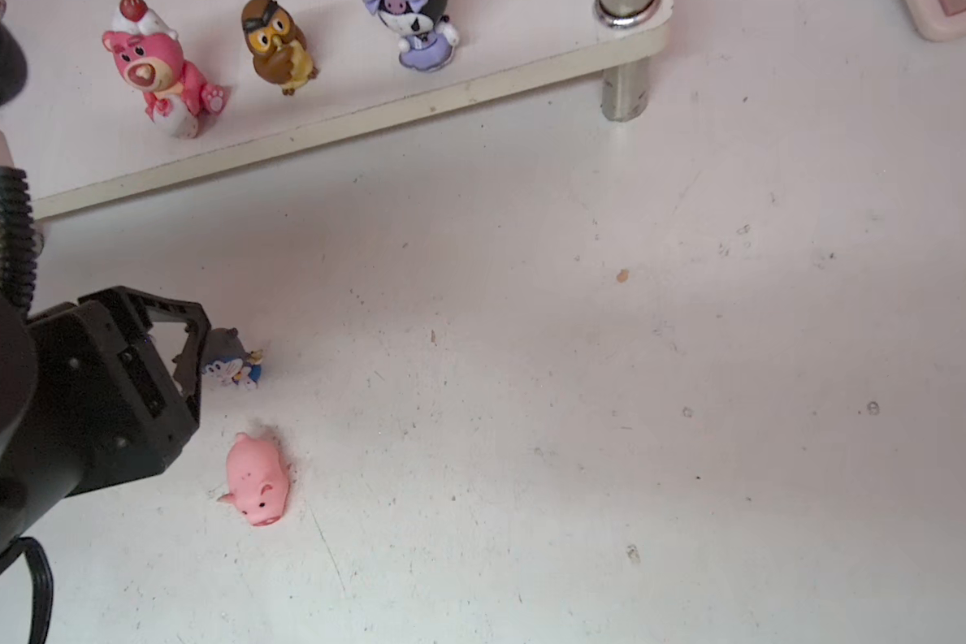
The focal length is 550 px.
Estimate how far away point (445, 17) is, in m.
0.273
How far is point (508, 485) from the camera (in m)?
0.294
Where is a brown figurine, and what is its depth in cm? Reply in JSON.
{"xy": [279, 47], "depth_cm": 29.4}
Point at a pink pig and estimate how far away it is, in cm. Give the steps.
Position in the image: (257, 473)
Edges: (228, 474), (289, 489)
Size in the image = √((289 - 228)² + (489 - 474)²) = 63 px
Physical size ≈ 3.5 cm
Depth = focal length × physical size / size in the image = 550 × 3.5 / 63 = 30.6 cm
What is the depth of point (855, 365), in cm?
26.2
